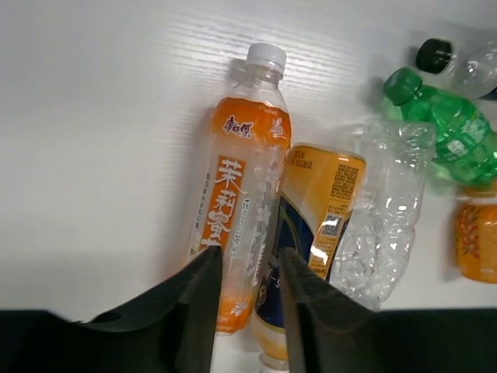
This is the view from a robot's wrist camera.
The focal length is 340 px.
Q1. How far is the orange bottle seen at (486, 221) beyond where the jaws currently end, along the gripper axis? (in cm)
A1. roughly 14.7 cm

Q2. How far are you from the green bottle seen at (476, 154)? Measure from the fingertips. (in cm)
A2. roughly 28.2 cm

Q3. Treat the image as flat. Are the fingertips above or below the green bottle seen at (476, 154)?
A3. below

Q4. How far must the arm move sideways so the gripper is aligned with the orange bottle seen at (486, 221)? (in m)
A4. 0.250 m to the right

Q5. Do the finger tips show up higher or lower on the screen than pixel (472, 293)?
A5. higher

